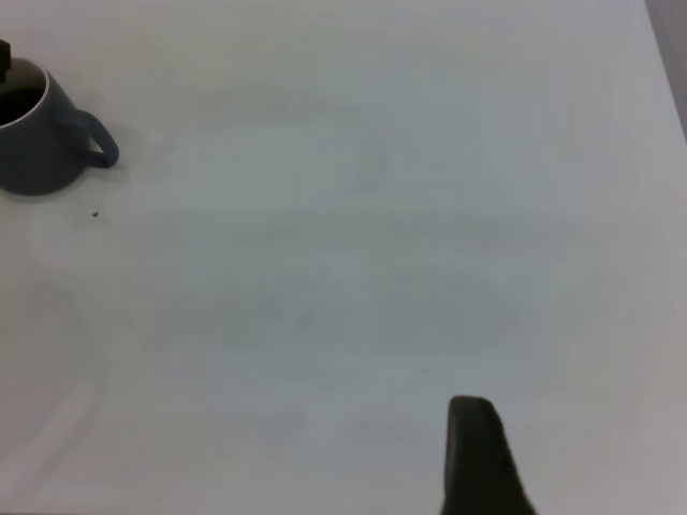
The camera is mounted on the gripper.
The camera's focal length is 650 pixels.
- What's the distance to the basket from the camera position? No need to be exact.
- I can't tell, because I don't see any basket.
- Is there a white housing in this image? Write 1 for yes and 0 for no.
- 0
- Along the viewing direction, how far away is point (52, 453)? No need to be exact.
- 18 inches
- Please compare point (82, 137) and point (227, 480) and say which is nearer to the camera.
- Point (227, 480)
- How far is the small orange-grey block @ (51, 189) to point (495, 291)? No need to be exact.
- I can't answer that: there isn't a small orange-grey block in the photo.
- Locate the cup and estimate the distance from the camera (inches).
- (43, 133), 20 inches
